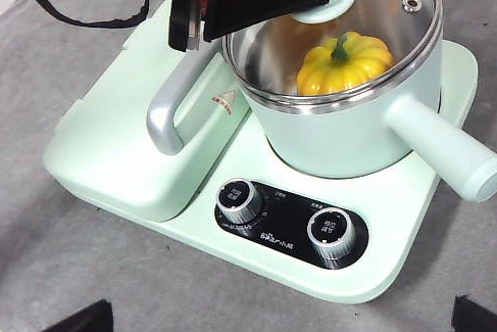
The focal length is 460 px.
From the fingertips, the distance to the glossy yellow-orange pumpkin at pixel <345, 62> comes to 27.9 centimeters.
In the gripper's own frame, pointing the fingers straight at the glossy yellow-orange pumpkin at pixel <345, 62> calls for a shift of 4.9 centimeters right and 4.5 centimeters up.
